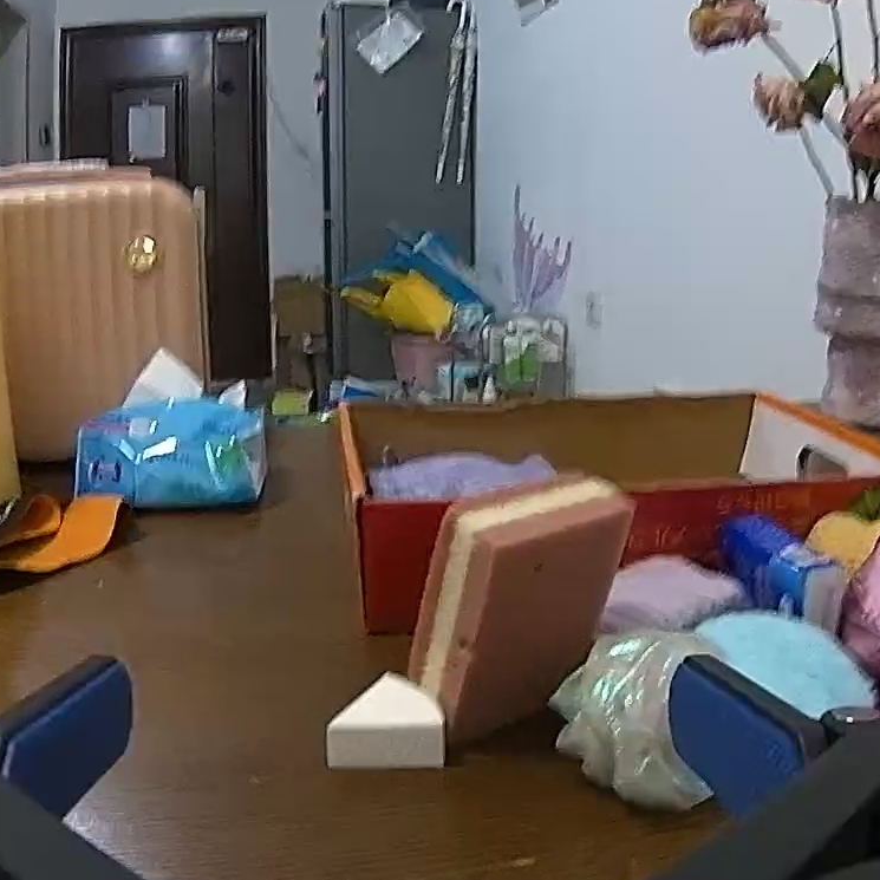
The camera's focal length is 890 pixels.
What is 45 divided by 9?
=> 5
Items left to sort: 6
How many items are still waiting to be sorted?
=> 6 items
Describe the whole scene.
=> A dark wooden table in a home holds an open red and orange box, a pink block with a pale yellow middle layer, a white wedge, a blue tissue pack and several soft or shiny items. Behind it are a ribbed peach suitcase, a dark door, a tall grey cabinet-like unit and a pale wall. Pink flowers stand in a vase on the right, and blue gripper fingers show at the lower edges.
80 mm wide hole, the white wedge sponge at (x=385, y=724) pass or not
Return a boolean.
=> True
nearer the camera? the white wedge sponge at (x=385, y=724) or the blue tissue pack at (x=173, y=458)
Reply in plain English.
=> The white wedge sponge sits closer.
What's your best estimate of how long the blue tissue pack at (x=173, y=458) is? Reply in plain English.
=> Around 136 mm long.
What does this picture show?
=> A gripper's two blue-tipped fingers reach over a wooden table holding a layered sponge-like block, a small white wedge, an open box and other household items.
